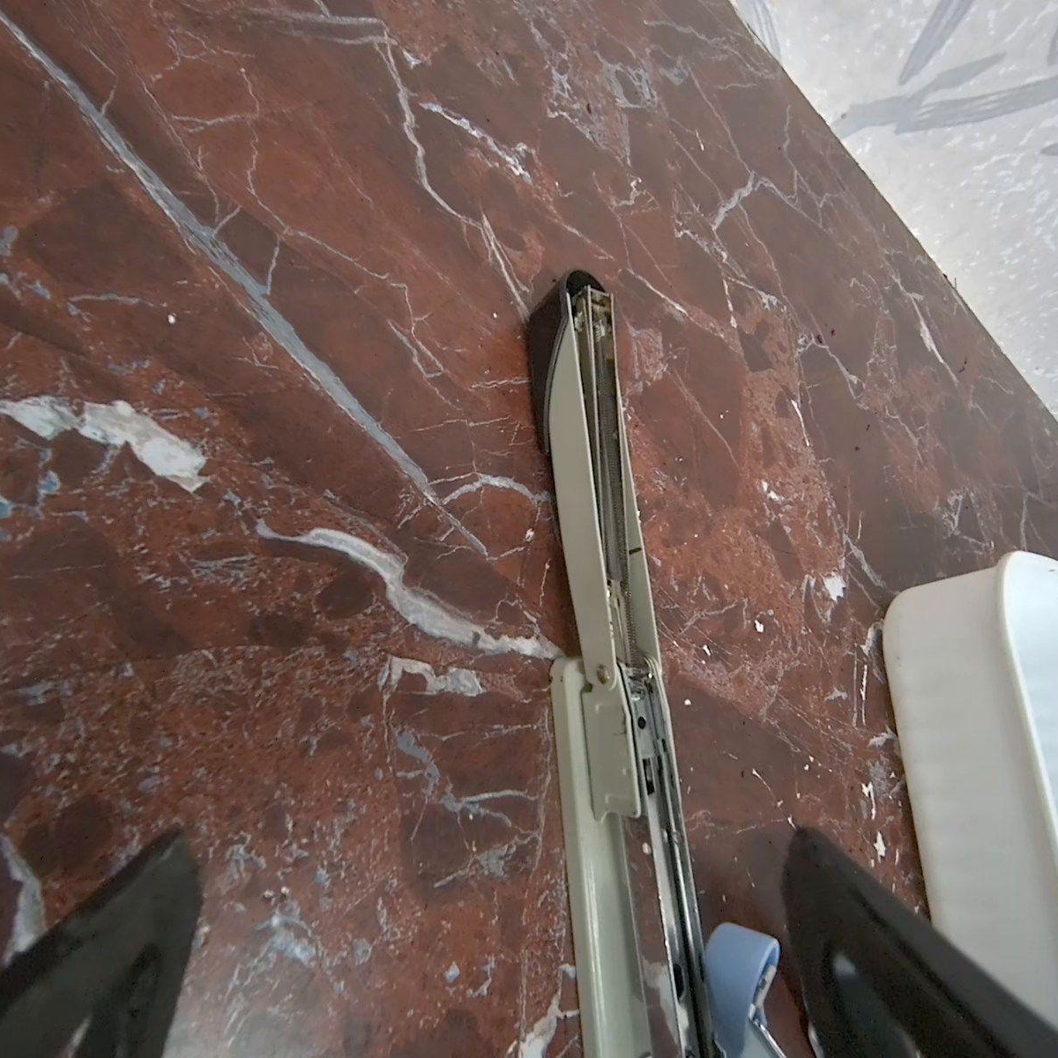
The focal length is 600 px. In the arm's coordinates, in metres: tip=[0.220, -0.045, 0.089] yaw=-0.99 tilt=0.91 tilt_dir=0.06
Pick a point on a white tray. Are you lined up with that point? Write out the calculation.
White tray: pixel (1052, 890)
Where the gripper would land, going straight down: (314, 805)
Error right in the image ≈ 0.305 m
Error up in the image ≈ -0.049 m
Image right, in the arm's axes = (cos(yaw), sin(yaw)) = (cos(-0.99), sin(-0.99)) = (0.549, -0.836)
Image up, in the arm's axes = (-sin(yaw), cos(yaw)) = (0.836, 0.549)
Move = error right · image right + error up · image up = 0.305 · (0.549, -0.836) + (-0.049) · (0.836, 0.549) = (0.126, -0.282) m
Target = tip + move = (0.220, -0.045) + (0.126, -0.282) = (0.346, -0.327) m
Distance to move = √(0.126² + (-0.282)²) = 0.309 m
Lined up (within 0.02 m)? 0.309 ≥ 0.02, so no
